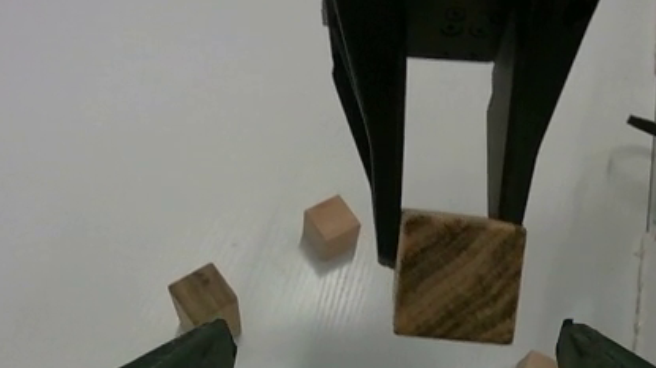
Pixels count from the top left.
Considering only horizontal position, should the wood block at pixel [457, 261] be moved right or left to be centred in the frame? left
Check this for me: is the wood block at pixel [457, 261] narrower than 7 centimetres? yes
